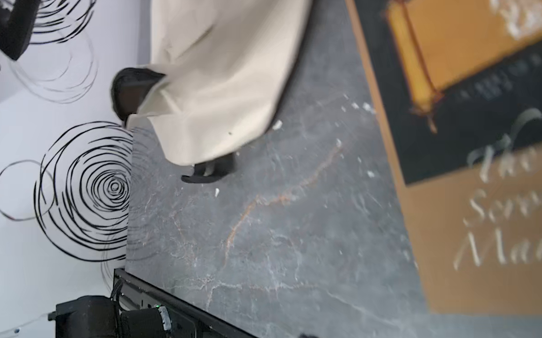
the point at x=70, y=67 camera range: 64.7 cm
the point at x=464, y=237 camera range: 18.0 cm
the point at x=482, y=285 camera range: 17.2 cm
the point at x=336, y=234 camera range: 24.4 cm
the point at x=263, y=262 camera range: 29.8 cm
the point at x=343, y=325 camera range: 23.1 cm
